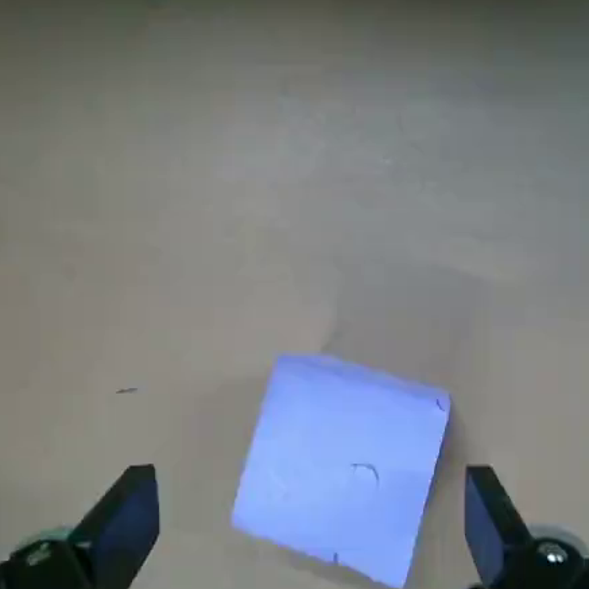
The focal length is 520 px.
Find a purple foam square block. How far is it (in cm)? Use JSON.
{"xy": [345, 465], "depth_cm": 17.2}
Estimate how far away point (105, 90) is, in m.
0.276
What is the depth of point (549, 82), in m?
0.237
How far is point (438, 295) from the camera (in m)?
0.234
